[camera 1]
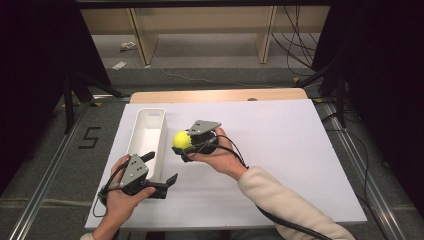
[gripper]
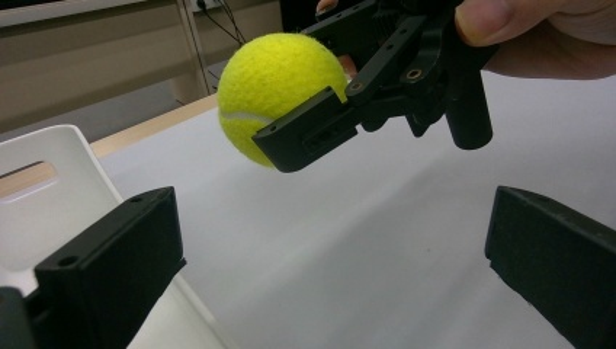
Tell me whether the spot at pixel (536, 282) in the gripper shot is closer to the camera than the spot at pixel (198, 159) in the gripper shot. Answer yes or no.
Yes
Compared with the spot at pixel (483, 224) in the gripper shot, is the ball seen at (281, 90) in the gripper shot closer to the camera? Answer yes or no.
Yes
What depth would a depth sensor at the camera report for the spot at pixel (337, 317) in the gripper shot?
Approx. 8.1 in
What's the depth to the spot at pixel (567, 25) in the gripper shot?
Approx. 5.7 in
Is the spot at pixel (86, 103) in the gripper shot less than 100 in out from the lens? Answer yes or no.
Yes
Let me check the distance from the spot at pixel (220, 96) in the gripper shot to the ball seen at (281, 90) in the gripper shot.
Approx. 1.3 in
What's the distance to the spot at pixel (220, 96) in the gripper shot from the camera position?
Approx. 5.8 in
